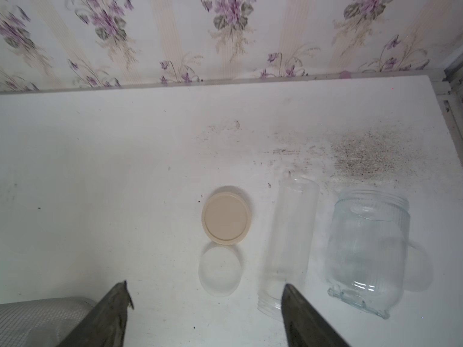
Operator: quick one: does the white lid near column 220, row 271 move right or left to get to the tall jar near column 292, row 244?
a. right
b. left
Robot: a. right
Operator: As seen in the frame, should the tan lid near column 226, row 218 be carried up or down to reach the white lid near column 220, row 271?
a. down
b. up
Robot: a. down
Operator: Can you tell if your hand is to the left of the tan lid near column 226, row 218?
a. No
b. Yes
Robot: b. Yes
